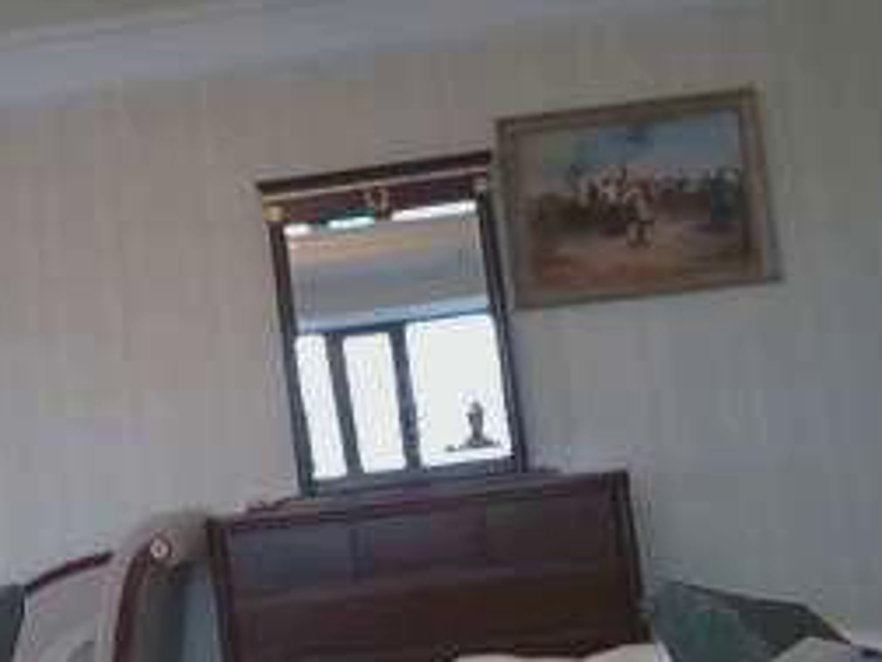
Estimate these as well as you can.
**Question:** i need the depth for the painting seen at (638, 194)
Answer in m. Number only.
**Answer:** 4.30

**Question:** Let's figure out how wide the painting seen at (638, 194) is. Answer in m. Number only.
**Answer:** 0.81

